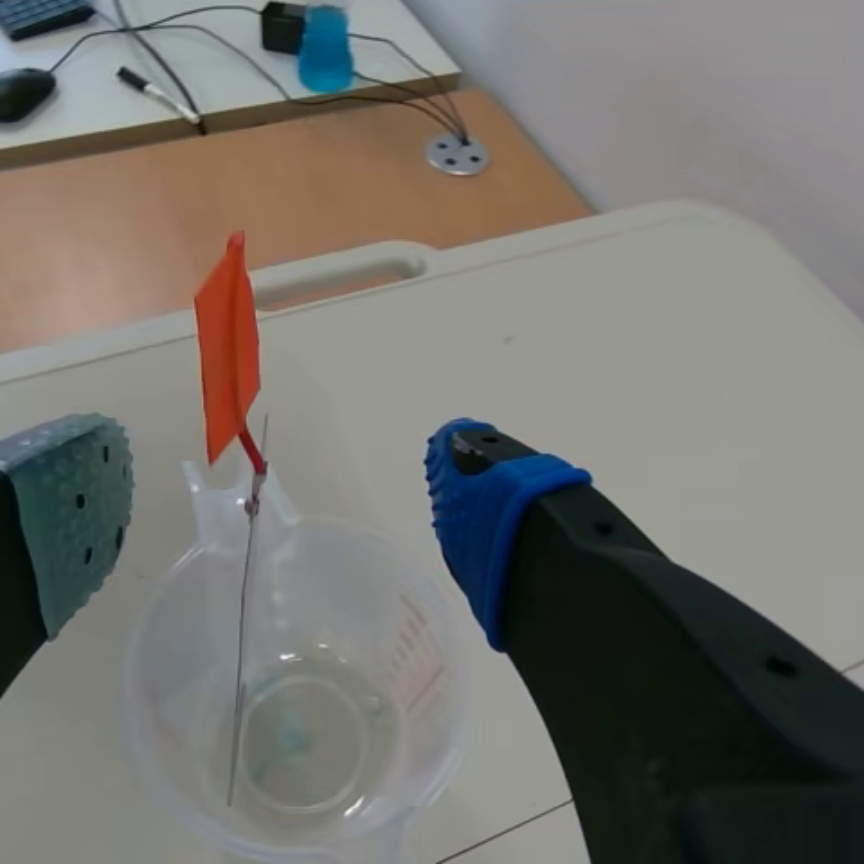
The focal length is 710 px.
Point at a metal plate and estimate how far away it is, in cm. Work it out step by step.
Pixel: (465, 161)
Endpoints: (425, 147), (488, 163)
Size in pixels = √((488 − 425)² + (163 − 147)²) = 65 px
Real size ≈ 7.4 cm
Depth = focal length × real size / size in pixels = 710 × 7.4 / 65 = 80.8 cm
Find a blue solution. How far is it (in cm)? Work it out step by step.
Pixel: (324, 54)
Endpoints: (301, 49), (350, 49)
Size in pixels = 350 − 301 = 49 px
Real size ≈ 5.7 cm
Depth = focal length × real size / size in pixels = 710 × 5.7 / 49 = 82.6 cm
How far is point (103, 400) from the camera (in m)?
0.337
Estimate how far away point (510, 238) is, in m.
0.413
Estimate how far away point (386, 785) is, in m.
0.254
